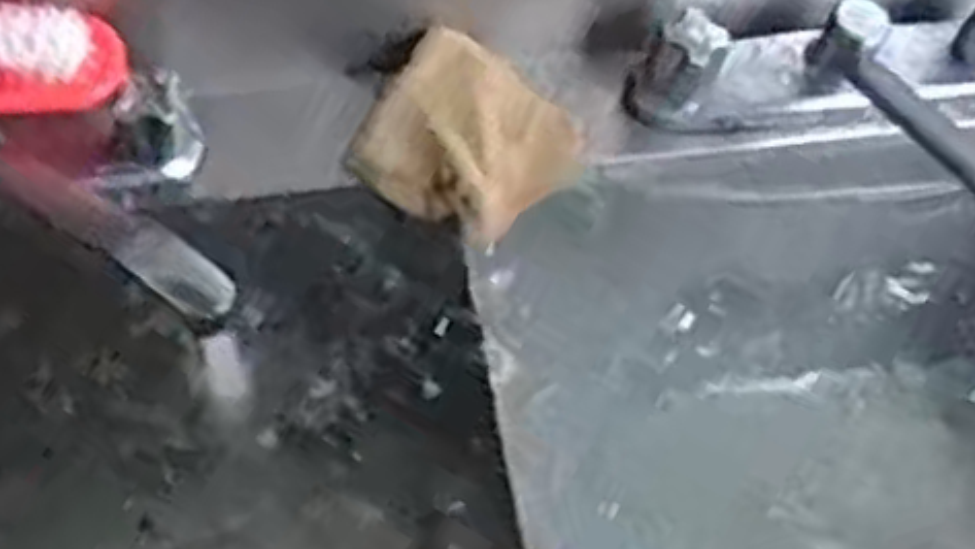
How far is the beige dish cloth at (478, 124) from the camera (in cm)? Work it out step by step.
Edge pixels: (383, 53), (574, 179)
Real size ~ 13.1 cm
Size in pixels = sqrt((574 - 383)**2 + (179 - 53)**2) = 229 px
Focal length ~ 1390 px
Distance from the camera = focal length * real size / size in pixels = 1390 * 13.1 / 229 = 79.5 cm
